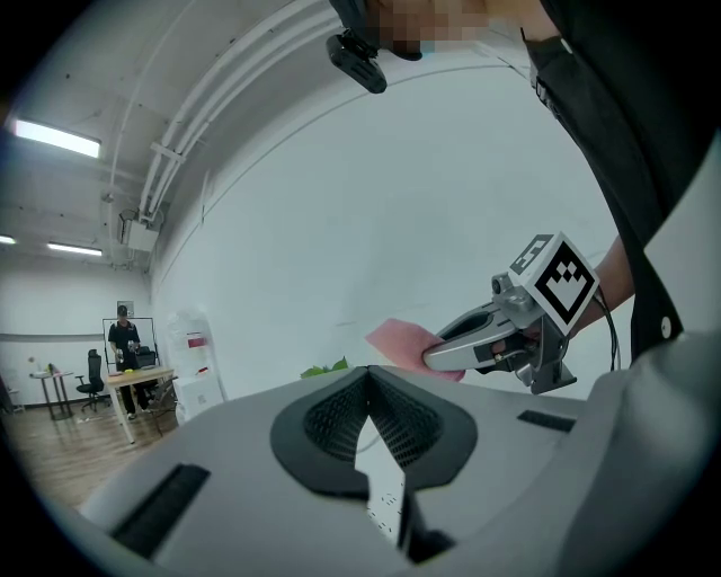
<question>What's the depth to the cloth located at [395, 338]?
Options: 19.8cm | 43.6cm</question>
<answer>19.8cm</answer>
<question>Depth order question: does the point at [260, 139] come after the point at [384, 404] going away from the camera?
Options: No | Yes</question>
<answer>Yes</answer>
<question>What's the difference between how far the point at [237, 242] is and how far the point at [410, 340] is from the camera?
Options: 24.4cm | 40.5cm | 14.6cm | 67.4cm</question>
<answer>67.4cm</answer>
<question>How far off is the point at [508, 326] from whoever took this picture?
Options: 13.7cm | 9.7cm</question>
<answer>13.7cm</answer>
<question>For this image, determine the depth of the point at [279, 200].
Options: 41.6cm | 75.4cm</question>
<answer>75.4cm</answer>
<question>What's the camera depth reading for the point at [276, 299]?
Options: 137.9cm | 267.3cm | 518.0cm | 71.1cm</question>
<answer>71.1cm</answer>
